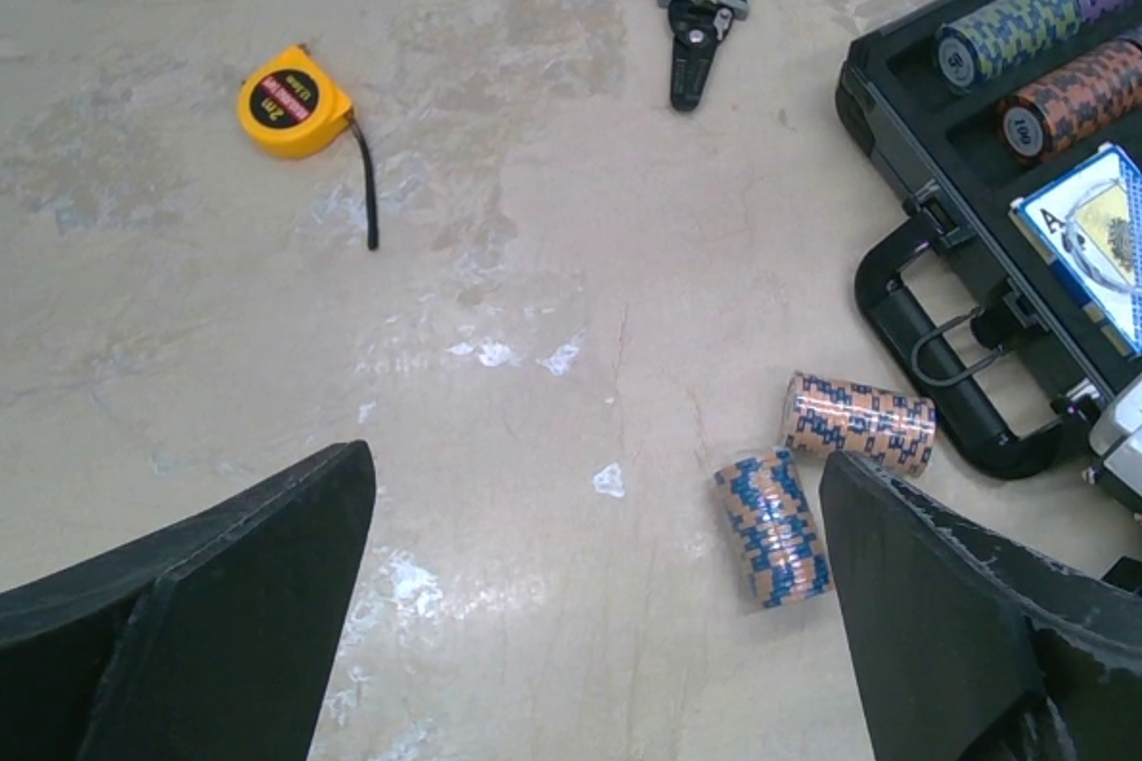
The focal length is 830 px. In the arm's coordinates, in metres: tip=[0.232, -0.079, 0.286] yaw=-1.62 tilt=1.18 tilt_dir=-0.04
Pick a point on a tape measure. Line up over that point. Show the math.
Tape measure: pixel (296, 110)
Spot straight below the gripper: (629, 565)
Gap right in the image ≈ -0.191 m
Gap up in the image ≈ 0.248 m
Image right, in the arm's axes = (cos(yaw), sin(yaw)) = (cos(-1.62), sin(-1.62)) = (-0.049, -0.999)
Image up, in the arm's axes = (-sin(yaw), cos(yaw)) = (0.999, -0.049)
Move = gap right · image right + gap up · image up = -0.191 · (-0.049, -0.999) + 0.248 · (0.999, -0.049) = (0.257, 0.179) m
New position = tip + move = (0.232, -0.079) + (0.257, 0.179) = (0.489, 0.100) m
Distance to move = √(0.257² + 0.179²) = 0.313 m
Lined up to begin with (within 0.02 m)? 0.313 ≥ 0.02, so no
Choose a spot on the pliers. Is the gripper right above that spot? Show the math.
Pliers: pixel (702, 16)
Spot straight below the gripper: (629, 565)
Gap right in the image ≈ 0.043 m
Gap up in the image ≈ 0.321 m
Image right, in the arm's axes = (cos(yaw), sin(yaw)) = (cos(-1.62), sin(-1.62)) = (-0.049, -0.999)
Image up, in the arm's axes = (-sin(yaw), cos(yaw)) = (0.999, -0.049)
Move = gap right · image right + gap up · image up = 0.043 · (-0.049, -0.999) + 0.321 · (0.999, -0.049) = (0.319, -0.059) m
New position = tip + move = (0.232, -0.079) + (0.319, -0.059) = (0.551, -0.138) m
Distance to move = √(0.319² + (-0.059)²) = 0.324 m
Lined up (within 0.02 m)? 0.324 ≥ 0.02, so no
